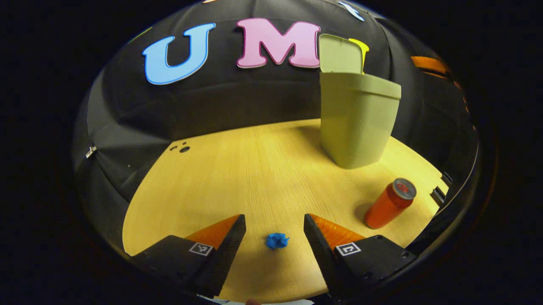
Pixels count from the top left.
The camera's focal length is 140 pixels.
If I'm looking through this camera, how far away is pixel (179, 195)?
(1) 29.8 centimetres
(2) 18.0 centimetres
1
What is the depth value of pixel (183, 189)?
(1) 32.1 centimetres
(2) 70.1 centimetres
1
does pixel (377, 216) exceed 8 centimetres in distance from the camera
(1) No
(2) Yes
2
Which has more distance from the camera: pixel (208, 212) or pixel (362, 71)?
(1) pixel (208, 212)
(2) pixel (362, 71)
2
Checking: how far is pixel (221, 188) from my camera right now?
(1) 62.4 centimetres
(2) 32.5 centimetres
2
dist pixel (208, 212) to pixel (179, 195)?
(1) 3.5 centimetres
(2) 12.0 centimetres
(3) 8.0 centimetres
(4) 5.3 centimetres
2
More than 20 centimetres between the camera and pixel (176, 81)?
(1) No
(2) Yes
2
